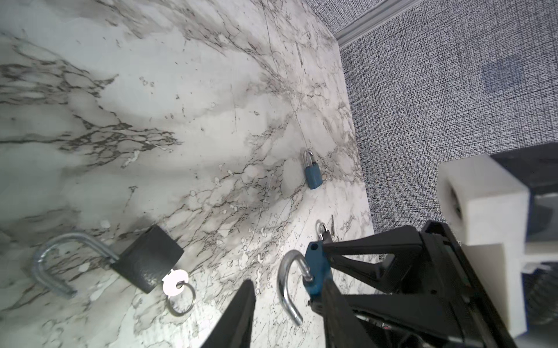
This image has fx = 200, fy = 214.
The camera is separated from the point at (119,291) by 12.3 centimetres.
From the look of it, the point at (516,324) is 10.1 centimetres from the camera.
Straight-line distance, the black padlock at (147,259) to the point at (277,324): 16.9 centimetres.
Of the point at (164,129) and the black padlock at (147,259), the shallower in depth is the black padlock at (147,259).
